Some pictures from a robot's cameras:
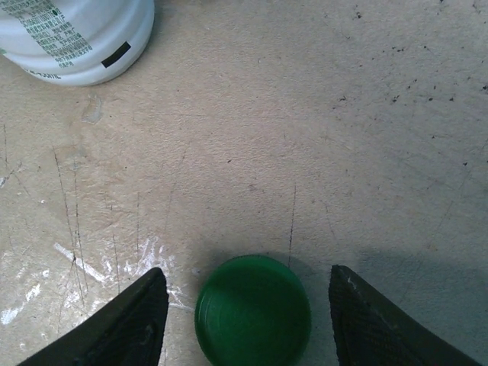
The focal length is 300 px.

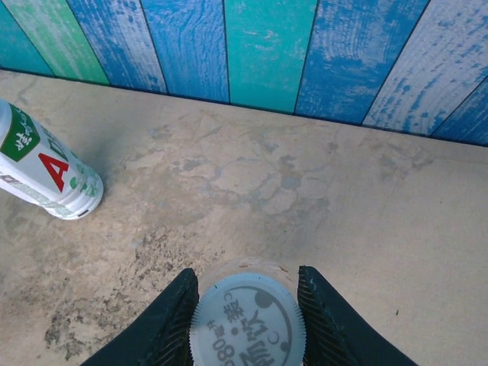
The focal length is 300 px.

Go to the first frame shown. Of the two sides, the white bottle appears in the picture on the left.
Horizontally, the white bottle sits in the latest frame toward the left.
